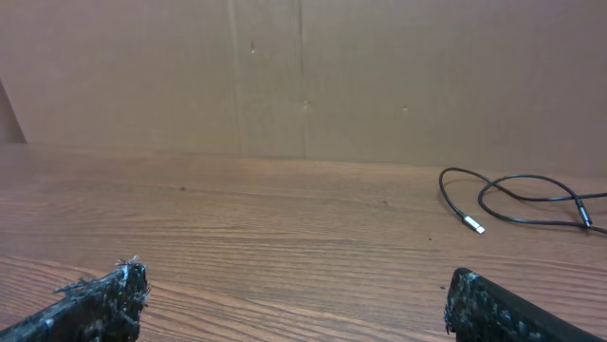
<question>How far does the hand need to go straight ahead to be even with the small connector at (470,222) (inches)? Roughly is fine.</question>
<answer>11 in</answer>
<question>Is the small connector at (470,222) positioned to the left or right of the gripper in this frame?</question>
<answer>Right</answer>
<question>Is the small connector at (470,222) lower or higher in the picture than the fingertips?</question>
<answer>Higher</answer>
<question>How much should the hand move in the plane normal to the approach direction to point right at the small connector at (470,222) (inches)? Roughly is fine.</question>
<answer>9 in to the right and 7 in down</answer>
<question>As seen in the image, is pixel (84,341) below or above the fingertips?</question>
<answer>Below</answer>
